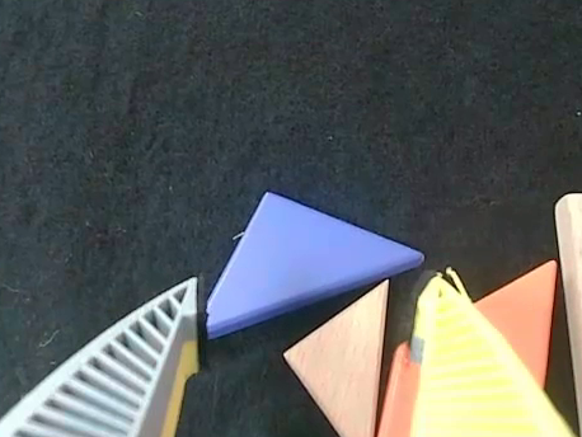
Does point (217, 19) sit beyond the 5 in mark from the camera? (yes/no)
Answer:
yes
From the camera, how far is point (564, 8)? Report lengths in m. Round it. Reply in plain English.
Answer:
Point (564, 8) lies at roughly 0.20 m from the camera.
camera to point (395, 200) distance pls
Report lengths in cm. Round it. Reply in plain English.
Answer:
From the lens, point (395, 200) is about 18 cm away.
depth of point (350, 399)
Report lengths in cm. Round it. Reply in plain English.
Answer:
Relative to the camera, point (350, 399) sits at a depth of 15 cm.
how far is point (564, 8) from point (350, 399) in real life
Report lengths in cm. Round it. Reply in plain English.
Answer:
Point (350, 399) and point (564, 8) sit about 15 cm from each other.
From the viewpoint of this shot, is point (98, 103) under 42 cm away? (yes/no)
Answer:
yes
